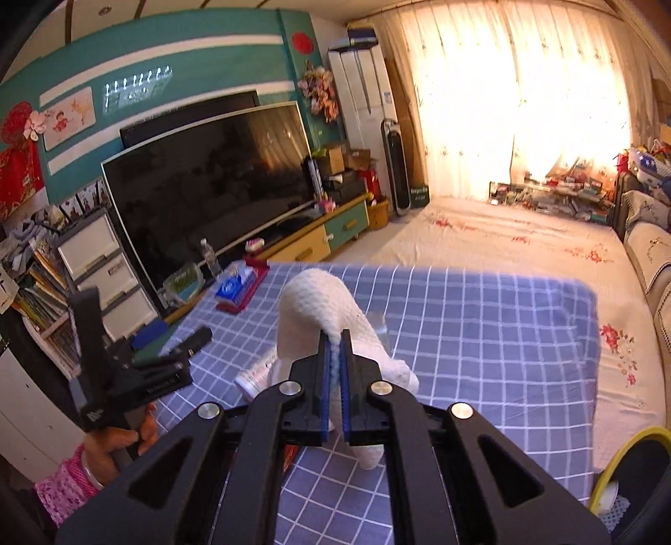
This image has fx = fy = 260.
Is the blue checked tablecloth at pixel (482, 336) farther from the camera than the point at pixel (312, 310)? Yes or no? yes
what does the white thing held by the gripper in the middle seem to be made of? some soft, textured fabric
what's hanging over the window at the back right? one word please curtains
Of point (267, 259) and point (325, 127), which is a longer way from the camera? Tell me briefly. The more distant is point (325, 127).
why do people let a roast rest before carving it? so it keeps its juices
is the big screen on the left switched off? yes, looks off
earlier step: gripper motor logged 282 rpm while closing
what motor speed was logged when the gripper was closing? it was logged at 282 rpm.
